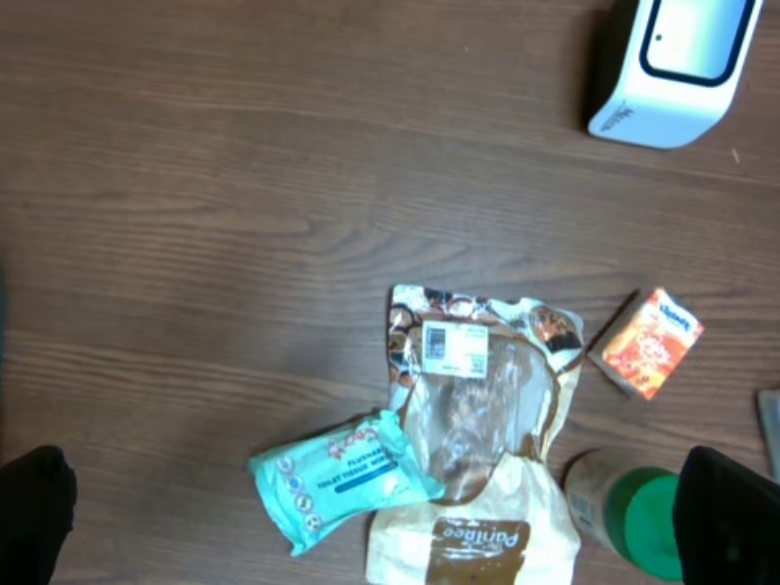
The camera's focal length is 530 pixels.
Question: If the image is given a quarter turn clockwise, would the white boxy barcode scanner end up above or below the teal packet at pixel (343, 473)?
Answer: Below

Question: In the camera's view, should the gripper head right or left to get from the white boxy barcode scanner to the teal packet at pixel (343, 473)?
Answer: Left

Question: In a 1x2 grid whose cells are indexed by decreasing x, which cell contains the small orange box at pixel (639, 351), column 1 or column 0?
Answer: Column 0

